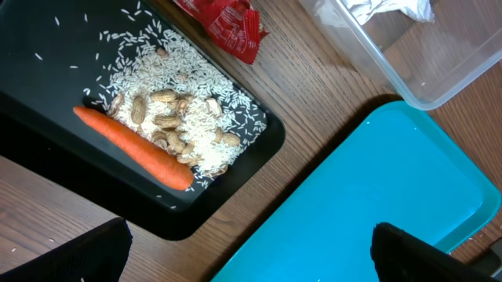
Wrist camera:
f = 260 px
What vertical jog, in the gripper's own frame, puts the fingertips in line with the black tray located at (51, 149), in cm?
down 4.8 cm
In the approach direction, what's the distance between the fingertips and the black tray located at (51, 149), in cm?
15.5 cm
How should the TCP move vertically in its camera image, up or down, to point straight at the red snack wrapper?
up
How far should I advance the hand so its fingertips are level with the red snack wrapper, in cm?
16.4 cm
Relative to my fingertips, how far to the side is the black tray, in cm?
left 20.3 cm
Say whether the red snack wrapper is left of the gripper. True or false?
true
